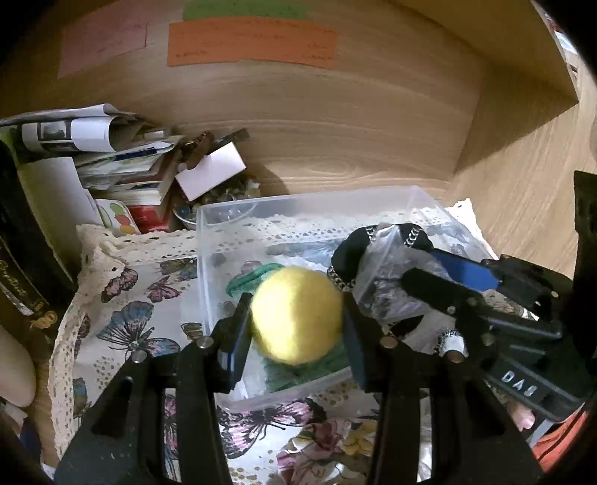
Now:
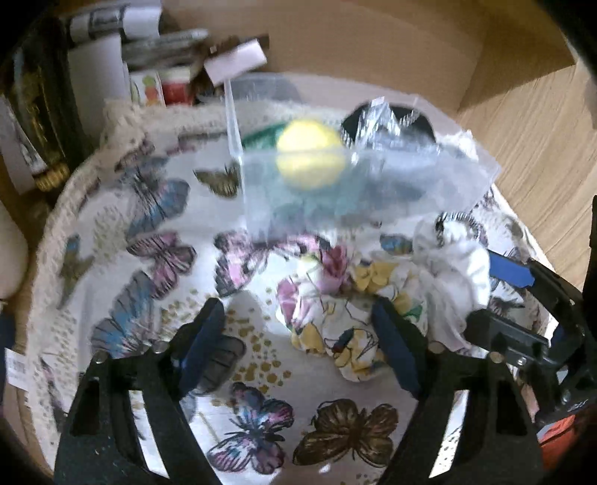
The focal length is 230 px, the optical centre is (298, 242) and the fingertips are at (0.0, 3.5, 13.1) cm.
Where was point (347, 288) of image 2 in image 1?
[337, 453]
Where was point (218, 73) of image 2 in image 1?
[192, 188]
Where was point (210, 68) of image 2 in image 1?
[183, 182]
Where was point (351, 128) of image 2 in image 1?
[349, 265]
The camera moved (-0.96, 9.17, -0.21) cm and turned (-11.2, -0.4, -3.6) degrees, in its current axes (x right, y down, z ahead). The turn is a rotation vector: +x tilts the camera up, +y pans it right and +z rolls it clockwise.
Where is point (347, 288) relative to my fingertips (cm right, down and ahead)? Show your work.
Same point in image 1: (337, 453)
Lens distortion: too large to triangulate
Depth ≈ 12.2 cm
Right of the camera = (x - centre x) * depth / focal length = (347 - 298) * 12.2 / 230 = 2.6 cm
Down from the camera = (y - centre y) * depth / focal length = (288 - 242) * 12.2 / 230 = 2.4 cm
Offset = (right, down, depth) - fingertips = (2.6, 2.4, 12.2) - (0.0, 3.5, 13.1) = (2.6, -1.1, -0.9) cm
Would the fingertips close on that exact spot? maybe
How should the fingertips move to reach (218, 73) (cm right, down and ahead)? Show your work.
Same point in image 1: (192, 188)
Lens distortion: too large to triangulate
Depth ≈ 20.3 cm
Right of the camera ≈ -9.4 cm
Down from the camera ≈ -19.8 cm
Offset = (right, down, depth) - fingertips = (-9.4, -19.8, 20.3) - (0.0, 3.5, 13.1) = (-9.4, -23.3, 7.2) cm
Would the fingertips close on that exact spot? no
